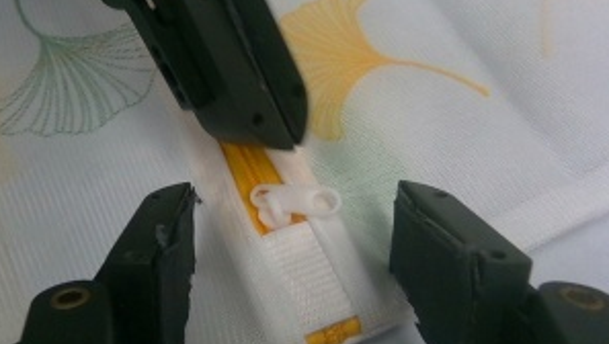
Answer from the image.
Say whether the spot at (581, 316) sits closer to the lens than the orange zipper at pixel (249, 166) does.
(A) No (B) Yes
(B)

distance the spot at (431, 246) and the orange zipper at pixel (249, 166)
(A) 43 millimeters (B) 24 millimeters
(A)

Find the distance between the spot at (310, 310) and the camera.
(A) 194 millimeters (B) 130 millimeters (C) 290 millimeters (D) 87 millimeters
(D)

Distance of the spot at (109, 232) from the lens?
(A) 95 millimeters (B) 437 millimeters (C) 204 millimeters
(A)

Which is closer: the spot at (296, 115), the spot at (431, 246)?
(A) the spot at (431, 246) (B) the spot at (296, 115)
(A)

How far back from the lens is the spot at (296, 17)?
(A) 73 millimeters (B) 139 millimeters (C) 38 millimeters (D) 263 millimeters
(B)

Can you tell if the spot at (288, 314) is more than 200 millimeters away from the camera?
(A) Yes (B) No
(B)

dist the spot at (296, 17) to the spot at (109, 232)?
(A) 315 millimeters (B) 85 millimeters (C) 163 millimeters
(B)

